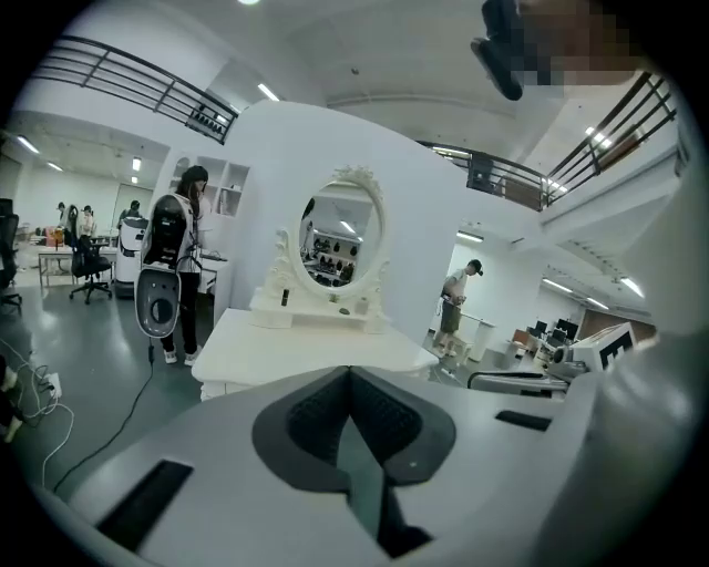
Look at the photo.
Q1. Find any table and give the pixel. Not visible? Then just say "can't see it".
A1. (322,350)

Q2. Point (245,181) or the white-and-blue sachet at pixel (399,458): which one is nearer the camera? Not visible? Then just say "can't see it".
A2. can't see it

